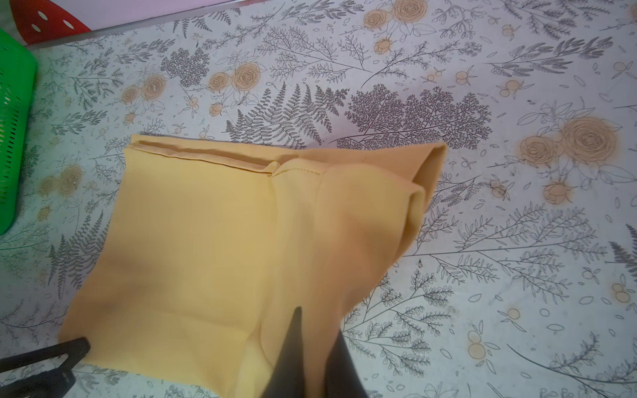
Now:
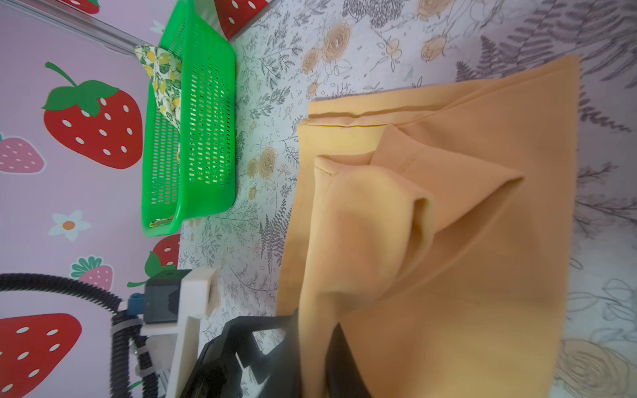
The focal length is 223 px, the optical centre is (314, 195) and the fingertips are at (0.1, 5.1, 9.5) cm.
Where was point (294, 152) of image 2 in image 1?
[106, 170]
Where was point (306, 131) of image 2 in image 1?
[132, 154]
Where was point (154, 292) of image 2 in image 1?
out of view
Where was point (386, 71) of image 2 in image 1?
[188, 116]
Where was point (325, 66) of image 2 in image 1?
[143, 102]
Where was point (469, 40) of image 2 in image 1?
[232, 110]
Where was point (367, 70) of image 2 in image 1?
[176, 112]
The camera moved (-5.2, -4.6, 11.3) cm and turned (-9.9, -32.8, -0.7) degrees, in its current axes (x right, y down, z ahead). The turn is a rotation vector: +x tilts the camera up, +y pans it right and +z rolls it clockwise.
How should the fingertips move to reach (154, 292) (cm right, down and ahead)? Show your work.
Same point in image 1: out of view, so can't triangulate
Depth ≈ 16.8 cm
Right of the camera ≈ -12.1 cm
Down from the camera ≈ 6.9 cm
Offset = (right, down, depth) - fingertips = (-12.1, 6.9, 16.8) - (0.1, 5.1, 9.5) = (-12.2, 1.8, 7.3) cm
Is that point where the fingertips would close? no
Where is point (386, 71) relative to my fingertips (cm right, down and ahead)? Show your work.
Same point in image 1: (188, 116)
Lens distortion: small
Without the rotation = (188, 116) rotated by (9.9, 32.8, 0.7) degrees = (325, 82)
Shift in x = 325 - 386 = -61 px
Pixels from centre = 325 - 314 = 11 px
Depth = (focal length * move right - pixels from centre * move ahead) / shift = (223 * (-5.2) - 11 * 11.3) / (-61) = (-1159.6 - 124.3) / (-61) = -1283.9 / (-61) = 21.0 cm
Right of the camera ≈ 6.8 cm
Down from the camera ≈ -10.9 cm
Offset = (right, down, depth) - fingertips = (6.8, -10.9, 21.0) - (0.1, 5.1, 9.5) = (6.7, -16.0, 11.5) cm
Is that point where the fingertips would close? no
